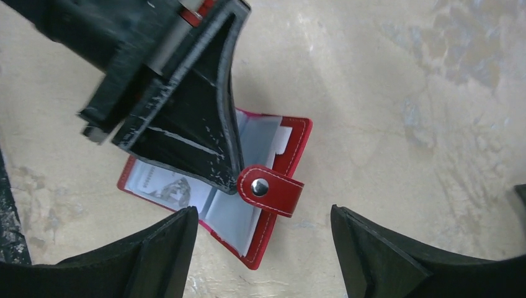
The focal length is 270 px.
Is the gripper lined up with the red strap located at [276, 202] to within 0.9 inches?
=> yep
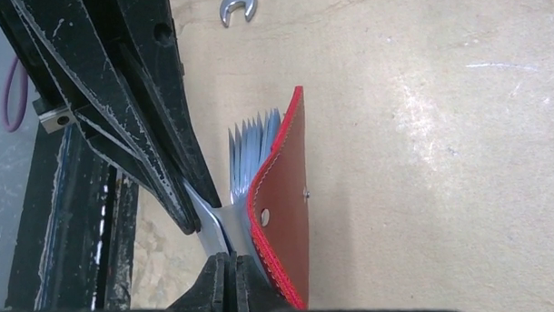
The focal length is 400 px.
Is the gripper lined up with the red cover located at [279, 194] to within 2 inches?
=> yep
